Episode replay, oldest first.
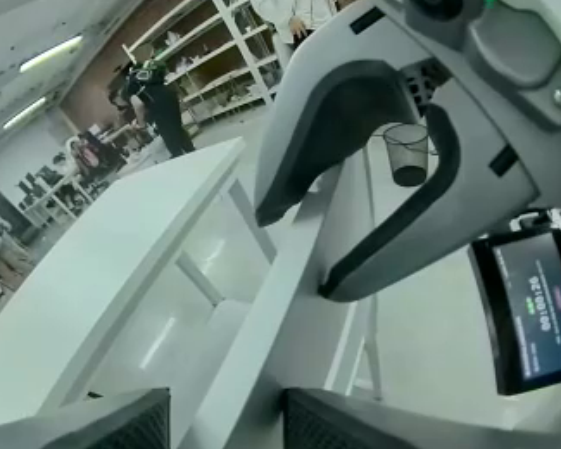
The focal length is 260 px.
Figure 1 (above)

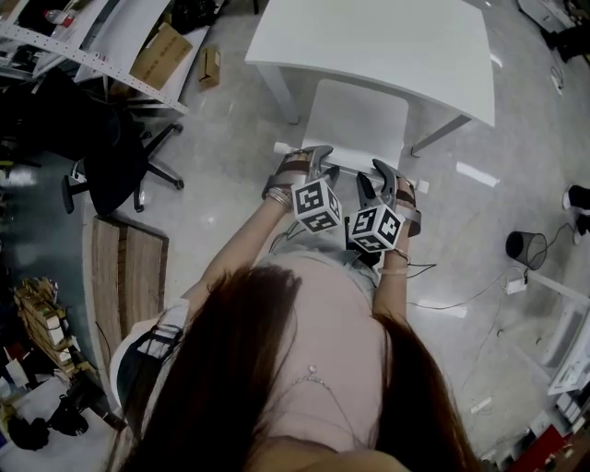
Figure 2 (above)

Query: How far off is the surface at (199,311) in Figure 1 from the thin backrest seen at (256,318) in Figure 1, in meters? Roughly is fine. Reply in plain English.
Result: Somewhere around 1.34 m.
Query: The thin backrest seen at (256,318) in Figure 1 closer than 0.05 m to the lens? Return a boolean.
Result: false
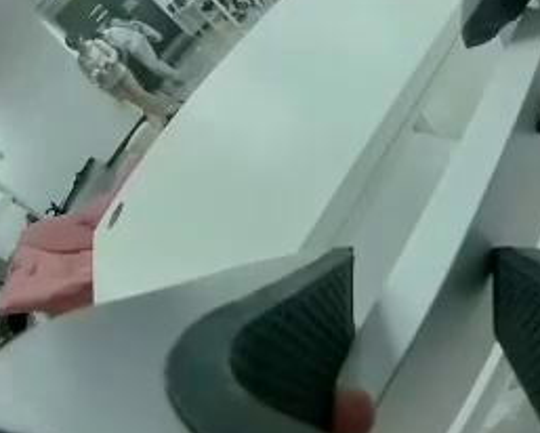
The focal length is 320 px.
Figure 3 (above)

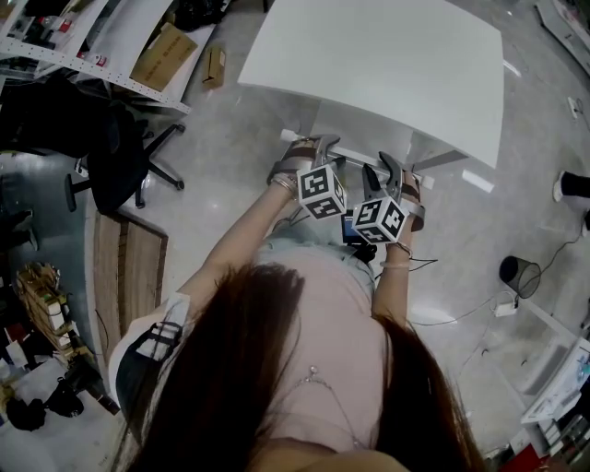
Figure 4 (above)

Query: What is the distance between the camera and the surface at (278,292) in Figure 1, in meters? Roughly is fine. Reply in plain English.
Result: Looks like 0.11 m.
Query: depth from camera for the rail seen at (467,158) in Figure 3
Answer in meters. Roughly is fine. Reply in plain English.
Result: Around 0.09 m.
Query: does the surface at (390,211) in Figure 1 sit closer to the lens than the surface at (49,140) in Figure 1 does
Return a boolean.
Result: true
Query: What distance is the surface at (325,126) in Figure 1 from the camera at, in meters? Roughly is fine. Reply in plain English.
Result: Estimated at 0.12 m.
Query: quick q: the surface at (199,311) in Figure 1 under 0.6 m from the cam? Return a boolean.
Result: false
